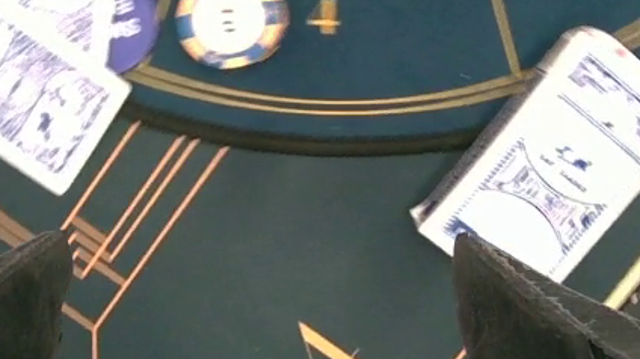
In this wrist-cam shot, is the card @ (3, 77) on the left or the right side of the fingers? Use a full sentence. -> With the gripper as reference, the card @ (3, 77) sits to the left.
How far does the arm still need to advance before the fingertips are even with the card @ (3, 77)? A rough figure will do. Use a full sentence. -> Along the tool axis, the card @ (3, 77) sits beyond the tool tip by 0.13 m.
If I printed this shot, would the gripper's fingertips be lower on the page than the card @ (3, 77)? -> Yes.
